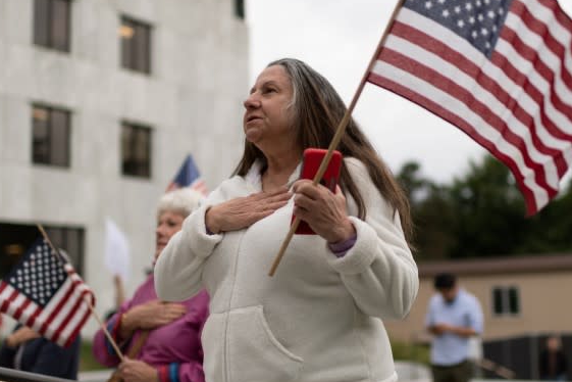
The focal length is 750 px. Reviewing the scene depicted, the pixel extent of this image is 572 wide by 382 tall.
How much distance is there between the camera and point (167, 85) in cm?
2362

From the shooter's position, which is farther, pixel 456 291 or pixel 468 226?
pixel 468 226

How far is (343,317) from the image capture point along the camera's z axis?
6.54ft

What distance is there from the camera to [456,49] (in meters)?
2.26

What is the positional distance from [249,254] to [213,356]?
1.02 ft

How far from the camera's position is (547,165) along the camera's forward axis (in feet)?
9.14

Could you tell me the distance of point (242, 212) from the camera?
2.10 metres

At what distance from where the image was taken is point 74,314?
3.97 m

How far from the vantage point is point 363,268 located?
182 centimetres

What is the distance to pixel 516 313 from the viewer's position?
28303 mm

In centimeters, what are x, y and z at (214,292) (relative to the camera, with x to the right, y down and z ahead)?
(-21, 30, 220)

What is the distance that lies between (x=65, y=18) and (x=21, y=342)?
18002mm

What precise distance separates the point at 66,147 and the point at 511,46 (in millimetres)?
19776

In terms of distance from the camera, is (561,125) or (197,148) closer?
(561,125)

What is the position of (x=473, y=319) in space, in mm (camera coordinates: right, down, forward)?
(2197, 1498, 8651)

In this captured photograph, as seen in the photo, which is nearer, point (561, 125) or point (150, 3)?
point (561, 125)

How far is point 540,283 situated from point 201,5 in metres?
15.8

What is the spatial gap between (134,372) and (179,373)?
0.21 metres

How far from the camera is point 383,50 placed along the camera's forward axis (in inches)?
81.9

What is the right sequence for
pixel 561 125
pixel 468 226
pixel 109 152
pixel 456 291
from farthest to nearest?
pixel 468 226
pixel 109 152
pixel 456 291
pixel 561 125

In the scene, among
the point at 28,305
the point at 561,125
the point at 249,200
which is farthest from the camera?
the point at 28,305

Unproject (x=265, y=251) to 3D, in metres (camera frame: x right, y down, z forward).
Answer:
(-0.05, 0.16, 2.01)

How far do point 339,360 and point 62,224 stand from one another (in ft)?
64.5
